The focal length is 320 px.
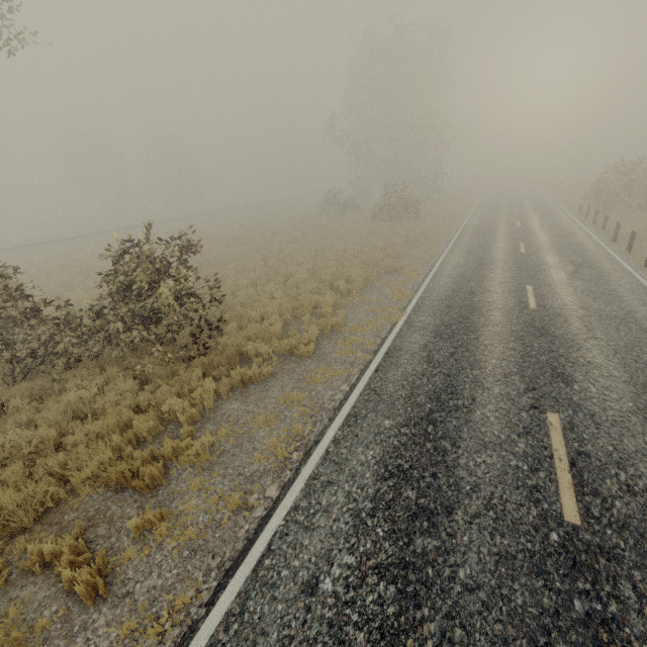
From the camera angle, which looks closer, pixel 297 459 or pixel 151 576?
pixel 151 576

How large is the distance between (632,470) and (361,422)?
4095mm

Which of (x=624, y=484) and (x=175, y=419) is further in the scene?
(x=175, y=419)

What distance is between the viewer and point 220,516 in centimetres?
492

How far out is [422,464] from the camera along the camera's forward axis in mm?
5176

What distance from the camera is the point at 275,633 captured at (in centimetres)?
344

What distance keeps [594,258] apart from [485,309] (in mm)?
8430

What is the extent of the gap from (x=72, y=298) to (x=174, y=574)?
577 inches

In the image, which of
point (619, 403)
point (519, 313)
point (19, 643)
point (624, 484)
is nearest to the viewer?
point (19, 643)

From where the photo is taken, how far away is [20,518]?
504 cm

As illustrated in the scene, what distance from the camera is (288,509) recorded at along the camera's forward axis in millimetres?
4762

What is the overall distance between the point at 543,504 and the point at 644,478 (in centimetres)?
164

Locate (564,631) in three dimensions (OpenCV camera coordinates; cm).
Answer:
(239, 306, 321)

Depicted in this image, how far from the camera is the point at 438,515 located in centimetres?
439

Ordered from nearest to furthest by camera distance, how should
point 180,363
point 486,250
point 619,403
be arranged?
point 619,403 → point 180,363 → point 486,250

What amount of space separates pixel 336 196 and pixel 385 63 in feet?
44.8

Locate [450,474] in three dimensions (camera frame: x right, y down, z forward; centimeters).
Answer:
(194, 231, 495)

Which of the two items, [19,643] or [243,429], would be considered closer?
[19,643]

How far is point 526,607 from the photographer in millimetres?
3410

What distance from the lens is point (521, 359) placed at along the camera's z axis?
757 cm

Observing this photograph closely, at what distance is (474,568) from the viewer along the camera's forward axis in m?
3.78
